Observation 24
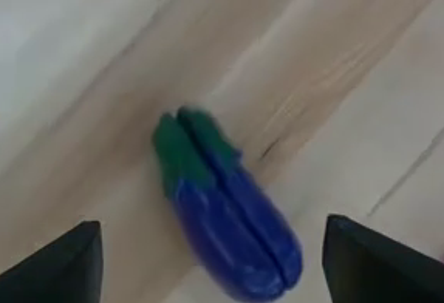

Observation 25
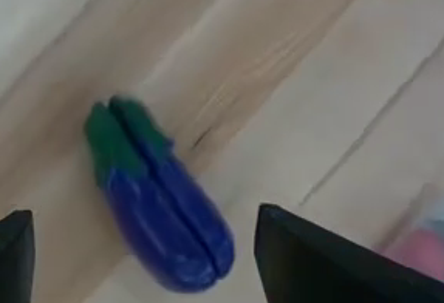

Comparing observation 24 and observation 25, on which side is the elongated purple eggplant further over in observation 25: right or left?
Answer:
left
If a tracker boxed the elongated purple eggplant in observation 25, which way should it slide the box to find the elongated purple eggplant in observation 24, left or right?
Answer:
right
